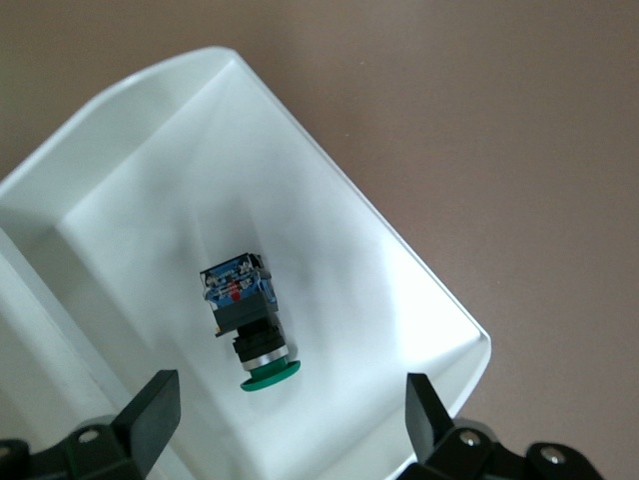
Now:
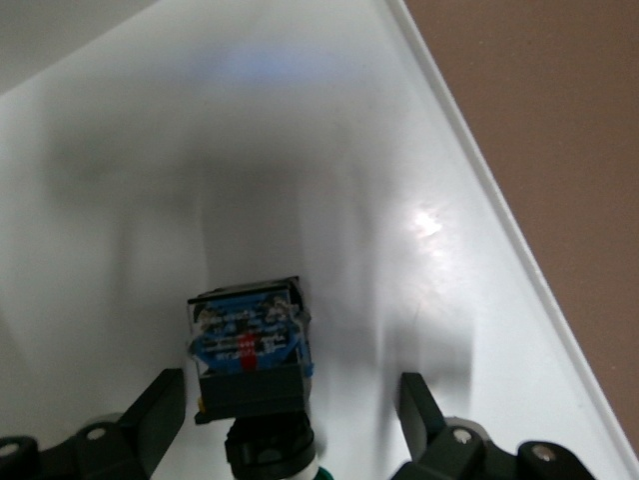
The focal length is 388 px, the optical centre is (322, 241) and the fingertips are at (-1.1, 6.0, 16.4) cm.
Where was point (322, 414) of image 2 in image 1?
[290, 329]
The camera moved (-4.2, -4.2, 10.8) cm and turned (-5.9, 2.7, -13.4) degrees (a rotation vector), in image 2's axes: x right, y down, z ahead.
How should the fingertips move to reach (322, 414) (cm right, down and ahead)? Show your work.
In image 1: (290, 329)
Lens distortion: small
With the camera's turn undone = (290, 329) rotated by (5.9, -2.7, 13.4) degrees = (258, 277)
Disparity in y = 277 − 414 = -137 px
Pixels from centre = 277 − 241 = 36 px
Depth = (focal length × move down − pixels from centre × move ahead) / disparity = (388 × (-4.2) − 36 × 10.8) / (-137) = (-1629.6 − 388.8) / (-137) = -2018.4 / (-137) = 14.7 cm
Right of the camera = (x − centre x) × depth / focal length = (322 − 322) × 14.7 / 388 = 0.0 cm
Down from the camera = (y − centre y) × depth / focal length = (414 − 241) × 14.7 / 388 = 6.6 cm
Offset = (right, down, depth) − fingertips = (0.0, 6.6, 14.7) − (-1.1, 6.0, 16.4) = (1.1, 0.6, -1.7) cm
If I closed now, would that point be between the fingertips? yes
